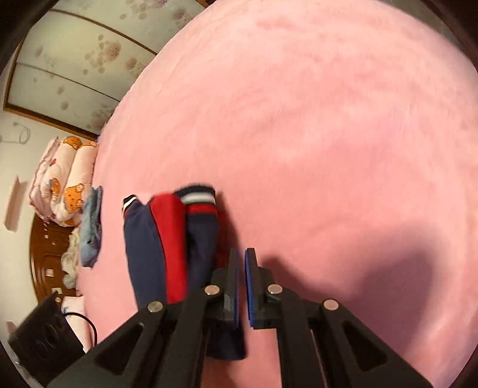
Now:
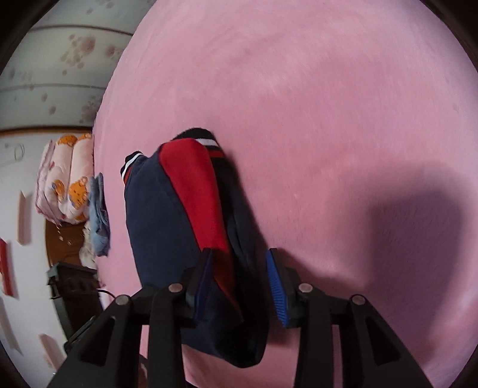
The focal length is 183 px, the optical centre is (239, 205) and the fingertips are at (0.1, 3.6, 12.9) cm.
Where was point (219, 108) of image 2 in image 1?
[238, 166]
